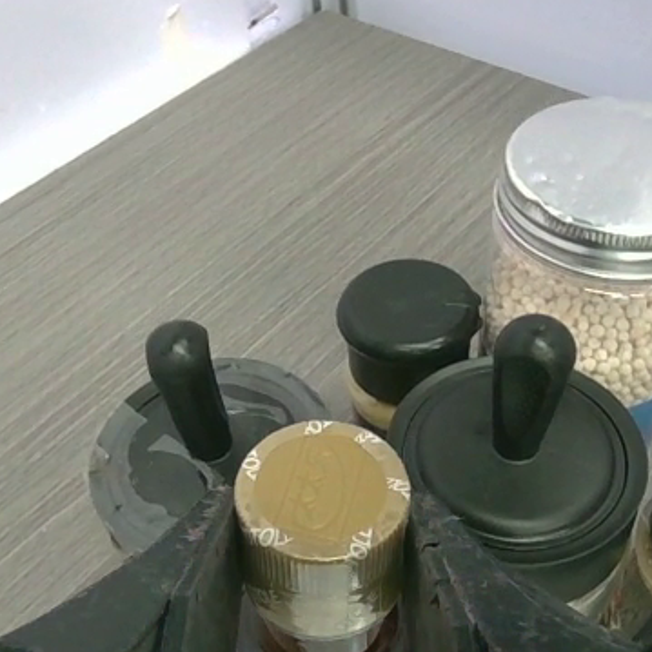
Would a 1 centimeter slot accommodate the brown cap widthwise? Write 1 for yes and 0 for no. 0
how long is the thing, the brown cap 3.6 centimeters
Which is further off, the brown cap or the grey-lidded jar at x=620, y=187? The grey-lidded jar
What is the depth value of the black-lidded jar at x=518, y=442? 17.5 centimeters
